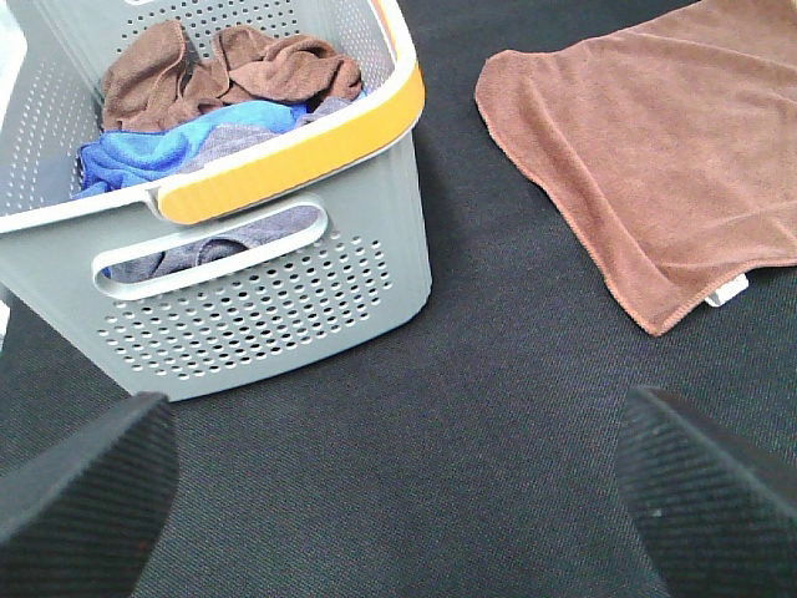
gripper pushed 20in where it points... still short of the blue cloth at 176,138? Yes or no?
no
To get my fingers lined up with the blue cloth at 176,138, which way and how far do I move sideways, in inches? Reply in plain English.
The TCP must translate sideways to align with the blue cloth at 176,138, by 6.6in left.
